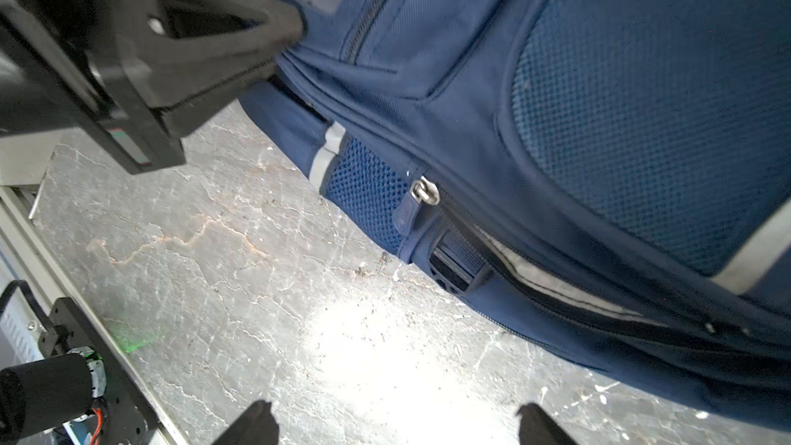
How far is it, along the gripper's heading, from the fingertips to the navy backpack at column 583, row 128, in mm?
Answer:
Close to 53 mm.
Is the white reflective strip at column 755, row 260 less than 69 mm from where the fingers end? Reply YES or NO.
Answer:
NO
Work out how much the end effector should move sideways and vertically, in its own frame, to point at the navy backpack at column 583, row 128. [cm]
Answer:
Move 6.2 cm to the right and 7.0 cm up.
